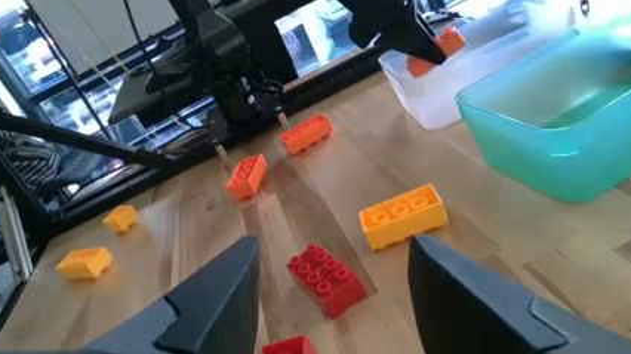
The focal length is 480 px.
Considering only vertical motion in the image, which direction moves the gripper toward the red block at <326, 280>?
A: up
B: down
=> B: down
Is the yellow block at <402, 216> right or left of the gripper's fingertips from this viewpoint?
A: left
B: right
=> B: right
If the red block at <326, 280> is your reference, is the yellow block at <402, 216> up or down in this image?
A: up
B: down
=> A: up
